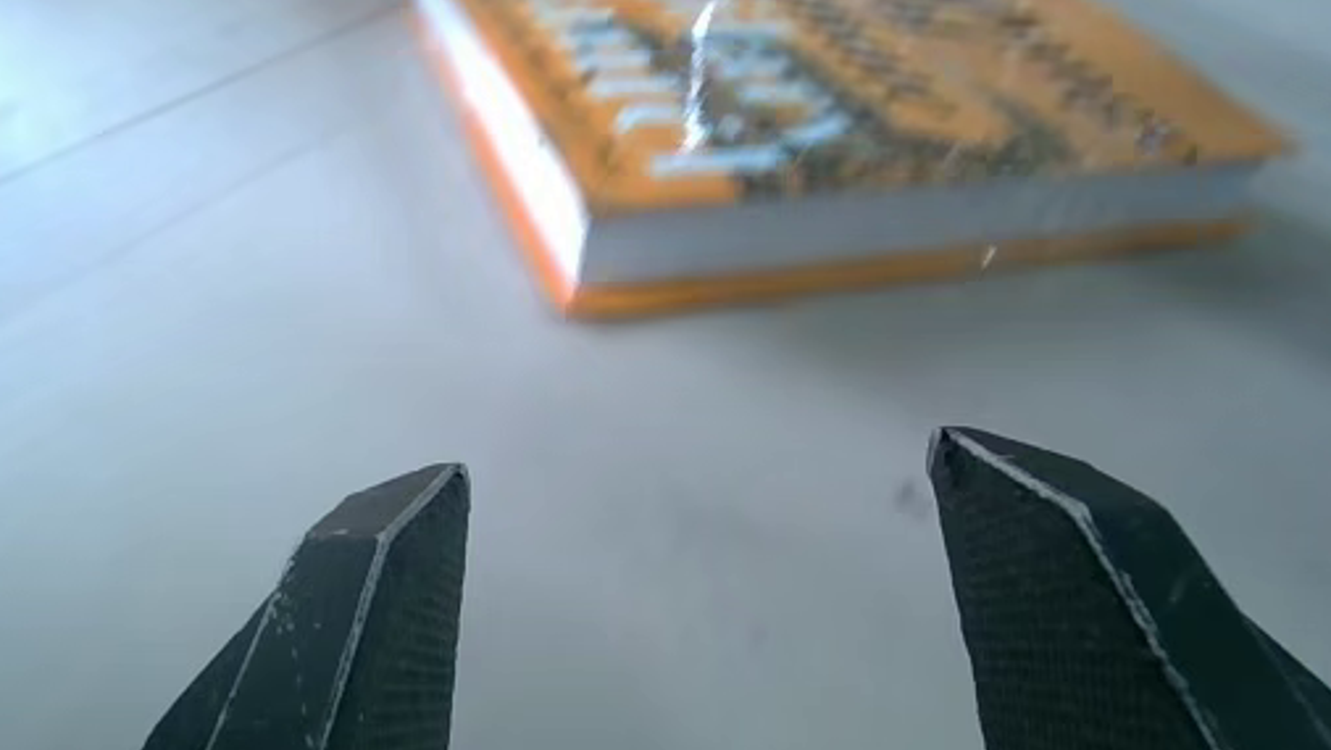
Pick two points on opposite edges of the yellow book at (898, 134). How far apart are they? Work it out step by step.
Physical size ~ 23.9 cm
Edges: (461, 115), (1283, 151)
Size in the image = sqrt((1283 - 461)**2 + (151 - 115)**2) = 823 px
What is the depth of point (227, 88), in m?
0.286
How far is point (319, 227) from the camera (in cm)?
25.0
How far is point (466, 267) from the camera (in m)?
0.249
